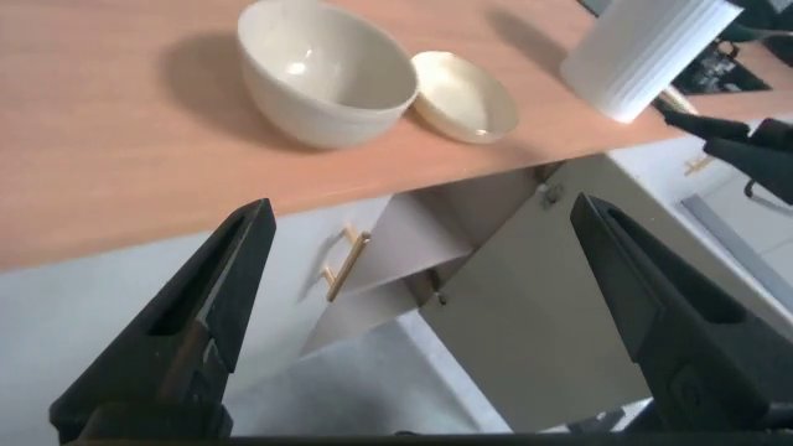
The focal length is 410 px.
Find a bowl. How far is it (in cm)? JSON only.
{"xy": [328, 73], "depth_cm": 36.1}
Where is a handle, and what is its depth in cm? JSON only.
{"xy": [359, 240], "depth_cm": 41.3}
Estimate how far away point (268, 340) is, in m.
0.593
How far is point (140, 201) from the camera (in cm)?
21.9
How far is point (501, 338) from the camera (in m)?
0.885
